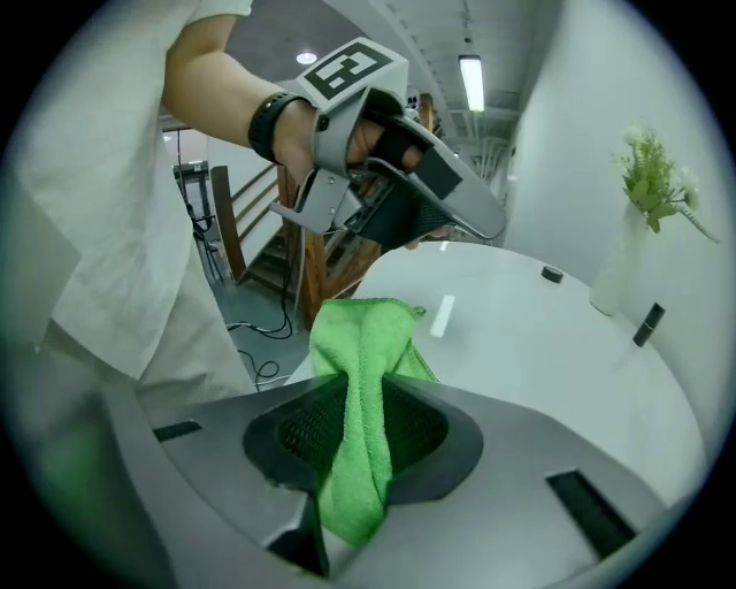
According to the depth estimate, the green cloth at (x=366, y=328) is 4.7 inches from the camera.
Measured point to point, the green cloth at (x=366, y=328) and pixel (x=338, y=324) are 0.9 inches apart.
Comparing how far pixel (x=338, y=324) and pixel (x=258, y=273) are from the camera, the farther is pixel (x=258, y=273).
